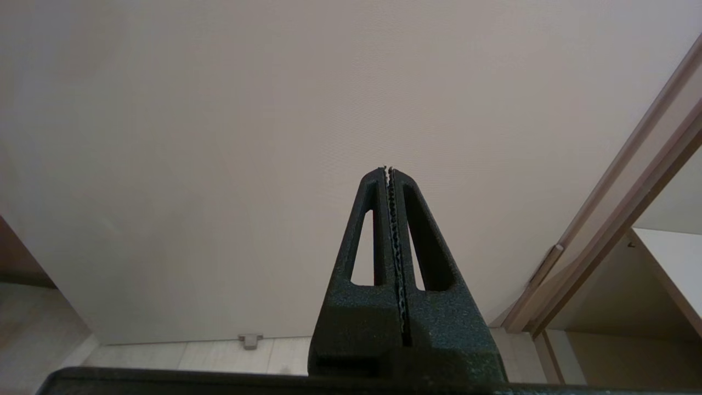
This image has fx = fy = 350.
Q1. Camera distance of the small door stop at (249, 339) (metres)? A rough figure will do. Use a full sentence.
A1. The estimated depth of the small door stop at (249, 339) from the camera is 0.77 meters.

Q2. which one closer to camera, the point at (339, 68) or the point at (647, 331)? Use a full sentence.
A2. The nearer to the camera, of the point at (339, 68) and the point at (647, 331), is the point at (339, 68).

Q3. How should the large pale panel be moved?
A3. Push it gently and steadily with the fingers closed, keeping clear of its edges so nothing gets pinched.

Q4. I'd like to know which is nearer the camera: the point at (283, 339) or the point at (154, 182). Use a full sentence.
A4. Of the point at (283, 339) and the point at (154, 182), the lower depth value goes to the point at (154, 182).

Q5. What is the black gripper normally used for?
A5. It is used to grasp and hold objects.

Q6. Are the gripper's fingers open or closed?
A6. Closed

